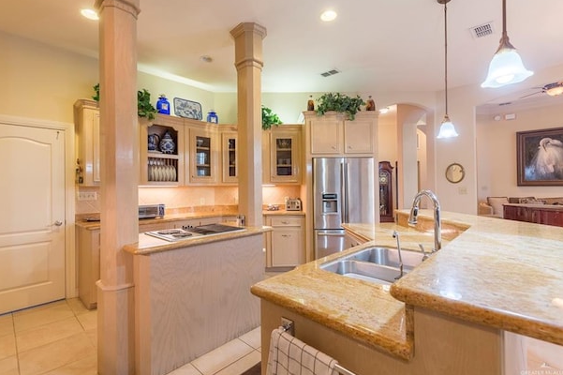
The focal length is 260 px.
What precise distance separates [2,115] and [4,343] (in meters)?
2.31

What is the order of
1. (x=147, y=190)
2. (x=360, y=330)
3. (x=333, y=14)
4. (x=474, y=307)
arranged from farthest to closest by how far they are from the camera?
(x=147, y=190)
(x=333, y=14)
(x=360, y=330)
(x=474, y=307)

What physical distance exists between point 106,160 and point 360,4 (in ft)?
8.62

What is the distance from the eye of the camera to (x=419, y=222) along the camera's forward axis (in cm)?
252

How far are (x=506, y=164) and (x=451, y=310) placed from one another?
838 centimetres

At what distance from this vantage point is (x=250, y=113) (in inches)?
106

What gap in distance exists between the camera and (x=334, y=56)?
355 centimetres

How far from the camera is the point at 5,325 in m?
2.56

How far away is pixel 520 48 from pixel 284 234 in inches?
159

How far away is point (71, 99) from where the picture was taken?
127 inches

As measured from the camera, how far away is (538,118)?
6502 millimetres

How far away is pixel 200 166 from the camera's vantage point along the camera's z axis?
13.7 feet

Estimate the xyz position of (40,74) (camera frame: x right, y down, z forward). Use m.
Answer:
(-2.87, -1.34, 3.03)

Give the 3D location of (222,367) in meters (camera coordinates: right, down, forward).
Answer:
(-0.45, 1.35, 1.98)

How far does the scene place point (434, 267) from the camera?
2.96ft

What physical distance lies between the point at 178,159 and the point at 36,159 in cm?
161

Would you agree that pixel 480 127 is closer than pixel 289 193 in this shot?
No

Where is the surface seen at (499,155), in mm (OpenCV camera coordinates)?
(5718, -849, 7038)

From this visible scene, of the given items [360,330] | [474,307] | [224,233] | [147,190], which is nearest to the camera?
[474,307]

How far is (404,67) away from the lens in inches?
155

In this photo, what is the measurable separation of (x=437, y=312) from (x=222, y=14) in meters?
2.98

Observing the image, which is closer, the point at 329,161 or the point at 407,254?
the point at 407,254

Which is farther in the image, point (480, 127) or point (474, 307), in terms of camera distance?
point (480, 127)
